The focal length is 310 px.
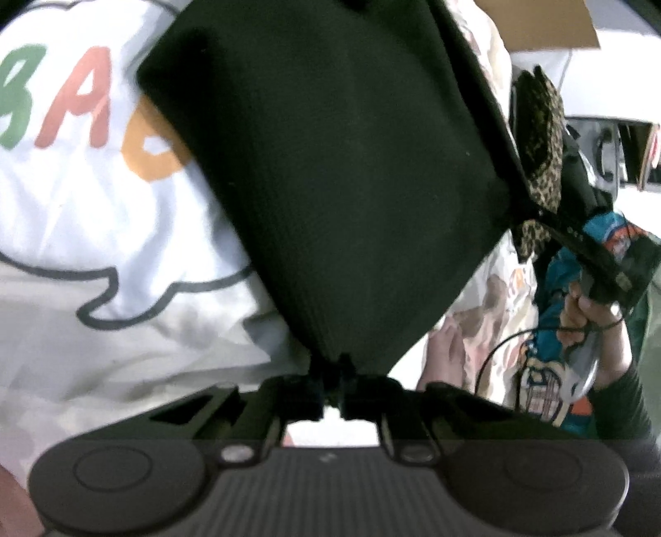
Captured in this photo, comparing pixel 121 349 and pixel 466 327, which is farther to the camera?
pixel 466 327

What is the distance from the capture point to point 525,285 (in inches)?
16.89

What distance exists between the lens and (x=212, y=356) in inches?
5.08

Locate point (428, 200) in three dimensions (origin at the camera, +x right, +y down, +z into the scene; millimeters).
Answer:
(72, -62, 193)

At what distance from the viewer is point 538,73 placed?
307 mm

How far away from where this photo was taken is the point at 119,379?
0.099 metres

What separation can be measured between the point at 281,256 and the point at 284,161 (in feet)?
0.122

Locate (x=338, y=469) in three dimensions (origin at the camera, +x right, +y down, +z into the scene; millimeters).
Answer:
(3, 34, 53)

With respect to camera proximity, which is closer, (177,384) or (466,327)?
(177,384)

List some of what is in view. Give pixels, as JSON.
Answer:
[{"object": "black garment", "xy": [330, 165]}]

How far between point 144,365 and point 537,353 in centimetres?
63.1

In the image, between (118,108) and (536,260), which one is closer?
(118,108)

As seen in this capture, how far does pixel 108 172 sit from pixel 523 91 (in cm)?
54.2

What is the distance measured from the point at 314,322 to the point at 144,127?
10.4 centimetres

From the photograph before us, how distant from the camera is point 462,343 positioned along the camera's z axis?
0.979 feet

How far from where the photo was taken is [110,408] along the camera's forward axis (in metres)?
0.097

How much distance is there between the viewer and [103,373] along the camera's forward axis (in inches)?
3.68

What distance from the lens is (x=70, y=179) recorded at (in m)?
0.070
